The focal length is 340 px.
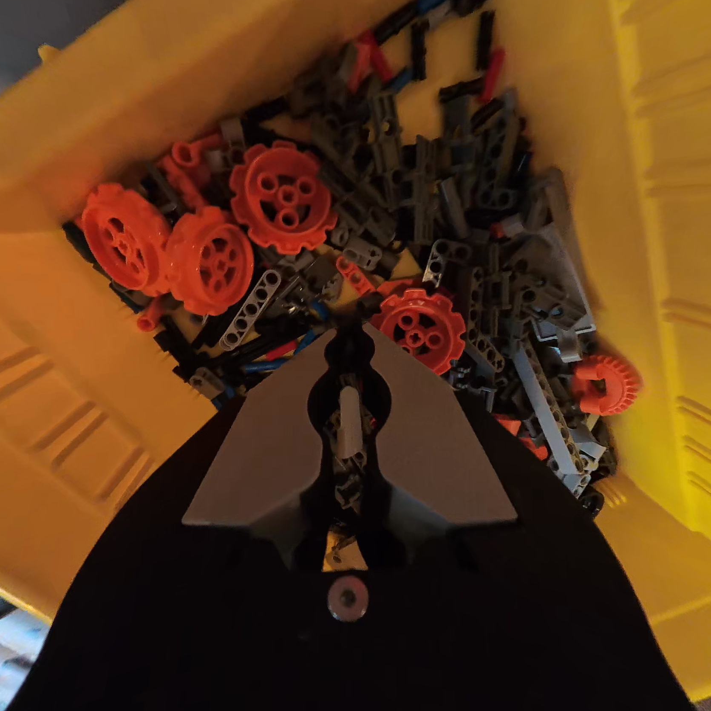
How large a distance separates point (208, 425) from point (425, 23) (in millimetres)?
152

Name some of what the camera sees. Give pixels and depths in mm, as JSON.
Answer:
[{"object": "orange gear", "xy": [604, 385], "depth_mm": 166}, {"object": "yellow plastic bin", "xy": [674, 217], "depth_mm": 105}, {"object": "light grey holed beam", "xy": [250, 306], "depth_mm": 149}, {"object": "orange toothed wheel", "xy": [416, 328], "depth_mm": 148}]

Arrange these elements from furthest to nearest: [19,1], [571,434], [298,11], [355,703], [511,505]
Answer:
1. [571,434]
2. [19,1]
3. [298,11]
4. [511,505]
5. [355,703]

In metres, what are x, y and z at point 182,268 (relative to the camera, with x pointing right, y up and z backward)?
(-0.059, 0.029, -0.116)

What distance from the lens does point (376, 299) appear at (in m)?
0.154

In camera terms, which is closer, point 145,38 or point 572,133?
point 145,38

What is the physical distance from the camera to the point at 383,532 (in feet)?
0.605

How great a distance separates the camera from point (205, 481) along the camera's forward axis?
7.2 centimetres

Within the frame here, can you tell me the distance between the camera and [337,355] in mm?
125

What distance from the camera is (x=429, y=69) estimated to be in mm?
132

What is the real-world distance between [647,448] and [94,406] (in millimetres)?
247

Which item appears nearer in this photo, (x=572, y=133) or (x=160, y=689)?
(x=160, y=689)

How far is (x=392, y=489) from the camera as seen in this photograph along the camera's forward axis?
0.228 ft

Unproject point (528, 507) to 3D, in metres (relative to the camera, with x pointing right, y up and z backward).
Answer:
(0.034, -0.030, -0.067)

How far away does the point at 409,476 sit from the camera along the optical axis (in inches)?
2.85

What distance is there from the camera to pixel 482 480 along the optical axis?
0.235ft

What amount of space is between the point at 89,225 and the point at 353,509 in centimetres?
17.4

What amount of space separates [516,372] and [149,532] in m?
0.158
